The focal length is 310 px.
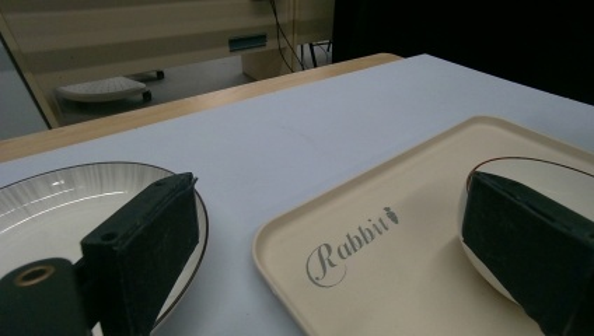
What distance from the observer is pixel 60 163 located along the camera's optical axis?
0.30m

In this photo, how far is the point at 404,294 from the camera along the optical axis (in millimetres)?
205

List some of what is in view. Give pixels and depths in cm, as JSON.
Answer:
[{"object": "bowl", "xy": [533, 174], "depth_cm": 22.7}]

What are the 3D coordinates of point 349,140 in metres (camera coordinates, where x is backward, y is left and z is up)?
(-0.363, -0.062, 0.033)

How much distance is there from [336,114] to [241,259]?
25.7 centimetres

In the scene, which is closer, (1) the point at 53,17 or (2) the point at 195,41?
(1) the point at 53,17

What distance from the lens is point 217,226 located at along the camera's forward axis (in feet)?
0.82

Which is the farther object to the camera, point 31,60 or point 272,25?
point 272,25

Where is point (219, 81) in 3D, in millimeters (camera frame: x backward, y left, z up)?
(-2022, 519, 576)

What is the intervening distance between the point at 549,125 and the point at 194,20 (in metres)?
1.29

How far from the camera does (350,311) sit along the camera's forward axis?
0.639ft

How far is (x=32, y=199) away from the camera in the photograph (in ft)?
0.77

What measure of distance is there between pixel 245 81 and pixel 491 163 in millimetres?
1959

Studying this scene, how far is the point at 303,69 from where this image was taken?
178.9cm

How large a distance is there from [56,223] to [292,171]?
0.20 meters

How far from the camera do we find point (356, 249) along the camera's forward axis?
23.4cm

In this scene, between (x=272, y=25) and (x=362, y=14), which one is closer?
(x=362, y=14)

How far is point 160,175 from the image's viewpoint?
0.839 feet
